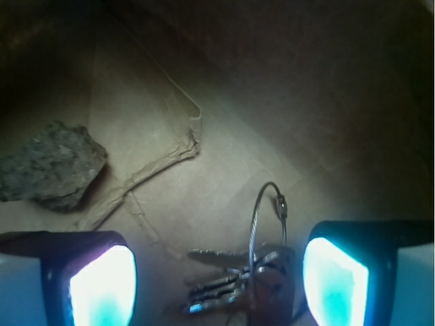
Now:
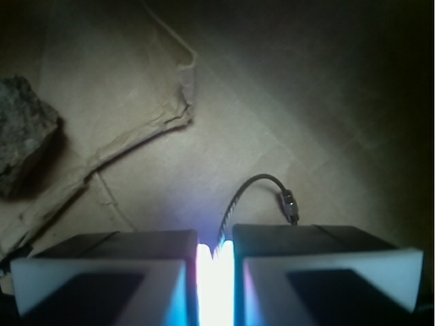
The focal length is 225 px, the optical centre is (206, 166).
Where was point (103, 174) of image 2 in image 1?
[135, 193]
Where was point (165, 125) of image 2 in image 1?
[180, 156]
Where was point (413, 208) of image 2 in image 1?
[371, 215]
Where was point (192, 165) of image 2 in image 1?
[199, 185]
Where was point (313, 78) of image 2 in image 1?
[286, 120]
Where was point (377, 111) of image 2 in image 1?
[333, 143]
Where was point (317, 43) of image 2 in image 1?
[286, 96]
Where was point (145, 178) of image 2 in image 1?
[165, 194]
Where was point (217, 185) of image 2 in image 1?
[218, 199]
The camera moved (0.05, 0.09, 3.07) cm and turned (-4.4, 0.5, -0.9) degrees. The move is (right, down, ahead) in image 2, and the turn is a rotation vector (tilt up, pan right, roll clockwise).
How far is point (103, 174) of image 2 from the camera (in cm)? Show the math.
Match in image 1: (135, 193)
Lens distortion: small
With the camera's turn undone = (135, 193) rotated by (4.4, -0.5, 0.9) degrees = (133, 175)
Parallax in x = 133 - 103 = 30 px
Pixels from centre = 133 - 206 = -73 px
Depth = (focal length * move right - pixels from centre * move ahead) / parallax = (225 * 0.05 - (-73) * 3.07) / 30 = (11.25 - (-224.11)) / 30 = 235.36 / 30 = 7.8 cm
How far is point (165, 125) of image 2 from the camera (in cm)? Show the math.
Match in image 1: (180, 156)
Lens distortion: small
With the camera's turn undone = (180, 156) rotated by (4.4, -0.5, 0.9) degrees = (178, 138)
Parallax in x = 178 - 165 = 13 px
Pixels from centre = 178 - 206 = -28 px
Depth = (focal length * move right - pixels from centre * move ahead) / parallax = (225 * 0.05 - (-28) * 3.07) / 13 = (11.25 - (-85.96)) / 13 = 97.21 / 13 = 7.5 cm
